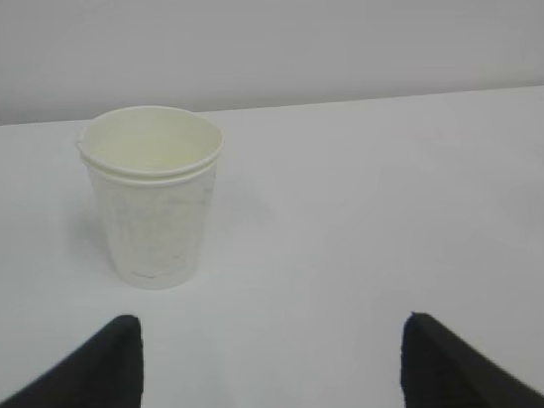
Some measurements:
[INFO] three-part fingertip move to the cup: left: 2.3 inches, then up: 0.0 inches, then forward: 4.8 inches
